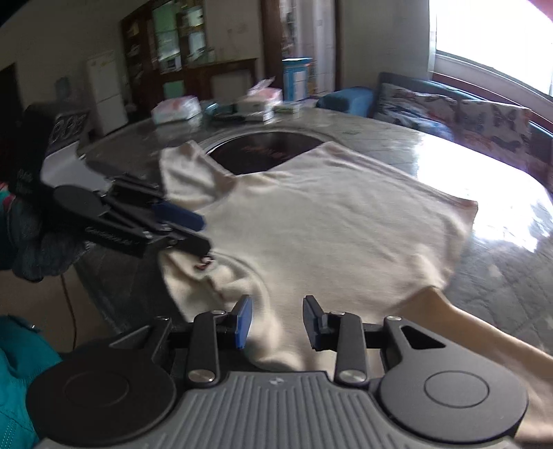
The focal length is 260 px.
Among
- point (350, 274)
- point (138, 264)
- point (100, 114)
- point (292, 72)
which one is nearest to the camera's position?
point (350, 274)

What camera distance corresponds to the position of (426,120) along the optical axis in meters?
1.403

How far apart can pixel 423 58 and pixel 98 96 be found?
4.548 meters

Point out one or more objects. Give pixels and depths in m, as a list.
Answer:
- collar label (203, 264): 0.227 m

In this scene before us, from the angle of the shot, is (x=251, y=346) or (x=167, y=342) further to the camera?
(x=251, y=346)

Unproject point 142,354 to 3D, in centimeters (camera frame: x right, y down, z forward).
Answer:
(-3.8, 3.2, 6.0)

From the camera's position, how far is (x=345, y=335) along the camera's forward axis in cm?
7.8

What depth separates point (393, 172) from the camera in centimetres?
35.6

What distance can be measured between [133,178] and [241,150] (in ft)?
0.862

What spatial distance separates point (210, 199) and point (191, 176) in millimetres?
88

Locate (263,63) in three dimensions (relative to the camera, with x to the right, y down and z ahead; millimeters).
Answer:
(-136, -1814, 2201)

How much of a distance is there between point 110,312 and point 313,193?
0.272 metres

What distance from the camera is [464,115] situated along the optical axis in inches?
51.89

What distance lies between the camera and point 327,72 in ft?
11.910

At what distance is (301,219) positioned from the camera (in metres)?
0.283

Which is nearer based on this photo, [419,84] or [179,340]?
[179,340]

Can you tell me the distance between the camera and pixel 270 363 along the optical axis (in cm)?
16.4

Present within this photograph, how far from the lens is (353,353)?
0.066 metres
